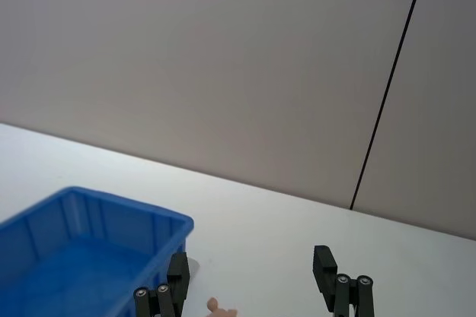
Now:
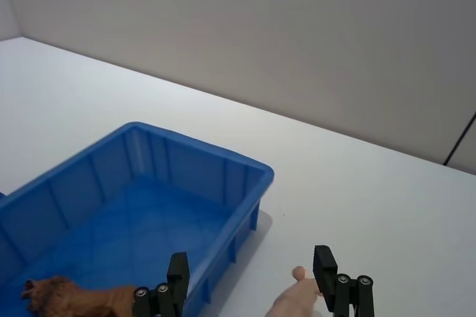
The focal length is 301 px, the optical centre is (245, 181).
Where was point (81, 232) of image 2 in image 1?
[12, 292]
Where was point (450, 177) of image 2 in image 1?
[350, 218]
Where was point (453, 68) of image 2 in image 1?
[338, 133]
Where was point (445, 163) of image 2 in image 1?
[351, 208]
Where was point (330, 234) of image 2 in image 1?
[249, 273]
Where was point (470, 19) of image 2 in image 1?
[341, 99]
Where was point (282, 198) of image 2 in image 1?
[209, 245]
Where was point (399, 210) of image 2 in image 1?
[308, 248]
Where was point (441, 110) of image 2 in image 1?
[337, 165]
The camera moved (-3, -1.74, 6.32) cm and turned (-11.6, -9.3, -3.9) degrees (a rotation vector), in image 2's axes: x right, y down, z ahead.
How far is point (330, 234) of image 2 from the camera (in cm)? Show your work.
Same point in image 1: (249, 273)
Lens distortion: small
Corrected for the turn = (249, 273) rotated by (11.6, 9.3, 3.9) degrees = (293, 212)
Parallax in x = 293 - 330 = -37 px
Pixels from centre = 293 - 245 = 48 px
Depth = (focal length * move right - pixels from centre * move ahead) / parallax = (301 * (-3) - 48 * 6.32) / (-37) = (-903 - 303.36) / (-37) = -1206.36 / (-37) = 32.6 cm
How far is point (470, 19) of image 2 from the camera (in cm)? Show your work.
Same point in image 1: (341, 99)
Lens distortion: small
Corrected for the turn = (341, 99) rotated by (11.6, 9.3, 3.9) degrees = (418, 29)
Parallax in x = 418 - 470 = -52 px
Pixels from centre = 418 - 245 = 173 px
Depth = (focal length * move right - pixels from centre * move ahead) / parallax = (301 * (-3) - 173 * 6.32) / (-52) = (-903 - 1093.36) / (-52) = -1996.36 / (-52) = 38.4 cm
